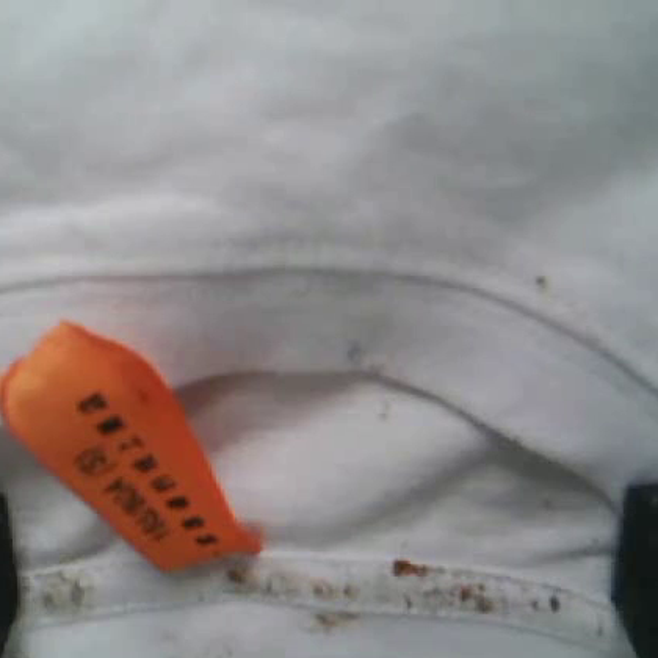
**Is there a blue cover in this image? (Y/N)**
N

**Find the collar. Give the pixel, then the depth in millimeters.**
x=328, y=314, 104 millimetres

